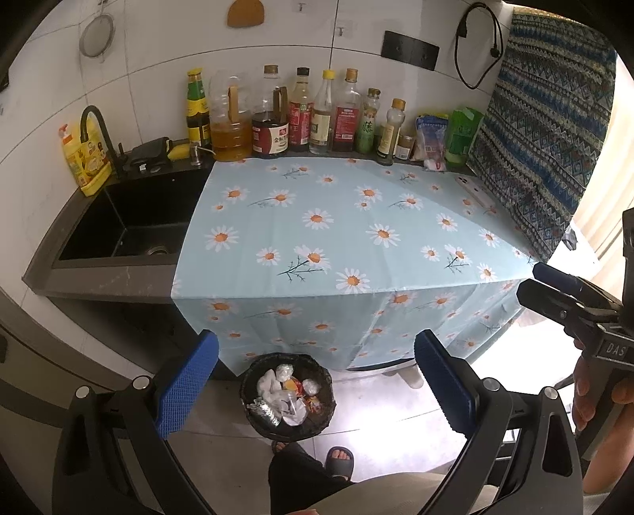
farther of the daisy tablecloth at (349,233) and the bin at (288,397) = the bin
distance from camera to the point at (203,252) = 39.6 cm
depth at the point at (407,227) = 48.2 cm
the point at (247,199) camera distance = 49.4 cm
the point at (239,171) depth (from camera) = 56.1 cm
